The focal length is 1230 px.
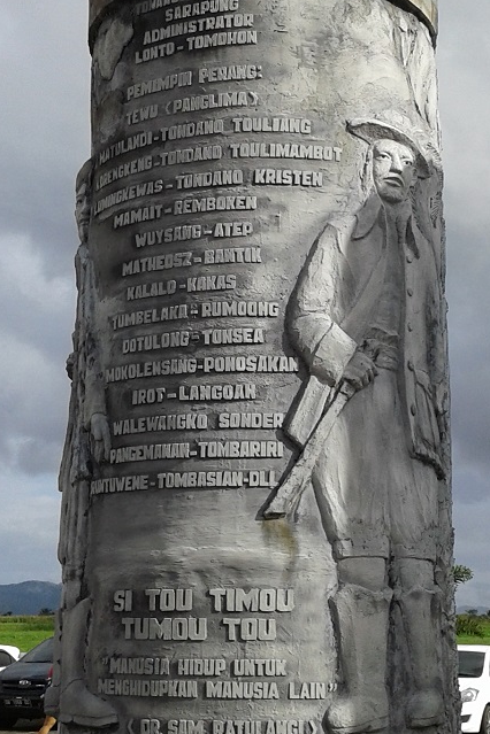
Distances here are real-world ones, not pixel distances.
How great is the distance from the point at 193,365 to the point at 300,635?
1489 mm

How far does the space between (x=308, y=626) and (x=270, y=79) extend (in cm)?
295

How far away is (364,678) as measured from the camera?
6.21m

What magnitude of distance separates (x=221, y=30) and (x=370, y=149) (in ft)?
3.53

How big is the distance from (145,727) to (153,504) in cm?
112

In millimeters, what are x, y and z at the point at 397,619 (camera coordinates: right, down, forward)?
(799, 1326, 6430)

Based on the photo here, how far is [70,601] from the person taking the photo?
693 cm

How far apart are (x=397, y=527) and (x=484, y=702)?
1480 centimetres

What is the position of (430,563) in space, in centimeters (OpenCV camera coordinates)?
(102, 108, 675)

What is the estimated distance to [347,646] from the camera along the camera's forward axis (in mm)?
6172

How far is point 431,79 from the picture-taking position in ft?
24.5

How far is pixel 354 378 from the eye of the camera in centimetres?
646

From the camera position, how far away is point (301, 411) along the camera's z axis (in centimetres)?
631

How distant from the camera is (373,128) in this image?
6.81 metres

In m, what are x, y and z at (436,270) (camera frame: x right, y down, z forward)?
(1.13, -0.57, 7.20)

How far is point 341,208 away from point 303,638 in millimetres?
2295

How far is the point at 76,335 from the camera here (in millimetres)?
7454

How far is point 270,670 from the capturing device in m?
6.08
